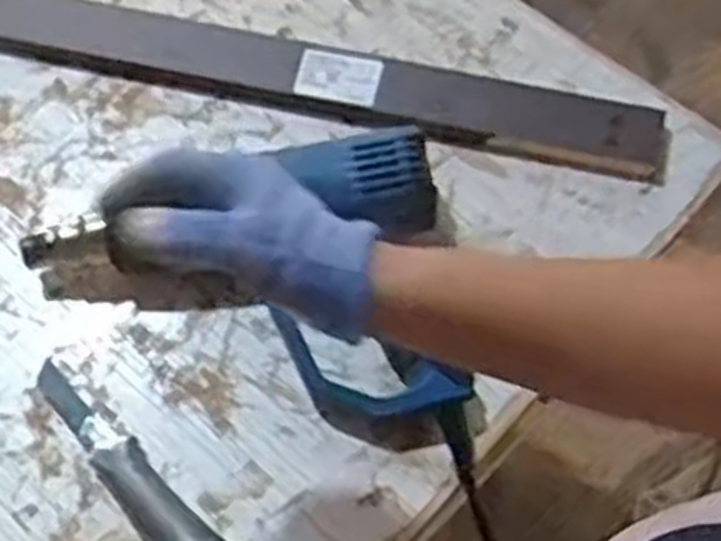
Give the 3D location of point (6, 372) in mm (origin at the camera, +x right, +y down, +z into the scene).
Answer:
(-245, 71, 735)

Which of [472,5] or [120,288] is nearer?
[120,288]

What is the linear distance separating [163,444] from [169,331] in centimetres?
8.1

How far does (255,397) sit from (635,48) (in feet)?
3.726

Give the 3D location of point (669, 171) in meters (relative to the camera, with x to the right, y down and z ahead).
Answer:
(0.223, -0.072, 0.807)

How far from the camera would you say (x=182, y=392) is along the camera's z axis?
73.2 cm

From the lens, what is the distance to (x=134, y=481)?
2.284 feet

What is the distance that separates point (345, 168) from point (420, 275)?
24.0cm

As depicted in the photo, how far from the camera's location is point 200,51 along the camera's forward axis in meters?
0.835

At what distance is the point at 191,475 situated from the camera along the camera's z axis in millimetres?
712

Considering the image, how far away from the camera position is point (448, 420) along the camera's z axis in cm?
72.5

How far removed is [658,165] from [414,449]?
279 mm

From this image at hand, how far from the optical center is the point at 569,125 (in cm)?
81.3

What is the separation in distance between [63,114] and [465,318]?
44.5cm

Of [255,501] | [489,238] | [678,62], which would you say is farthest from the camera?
[678,62]

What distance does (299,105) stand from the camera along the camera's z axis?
2.705ft

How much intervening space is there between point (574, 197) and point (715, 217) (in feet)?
3.167

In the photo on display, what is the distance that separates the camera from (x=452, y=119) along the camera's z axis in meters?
0.818

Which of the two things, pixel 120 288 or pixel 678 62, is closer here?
pixel 120 288

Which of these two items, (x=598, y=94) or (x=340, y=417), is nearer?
(x=340, y=417)

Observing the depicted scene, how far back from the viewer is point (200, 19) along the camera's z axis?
0.864 meters

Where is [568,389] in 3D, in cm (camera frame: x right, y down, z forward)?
(9.5, 5.5, 50.8)

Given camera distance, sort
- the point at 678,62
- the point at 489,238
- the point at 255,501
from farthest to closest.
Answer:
the point at 678,62, the point at 489,238, the point at 255,501
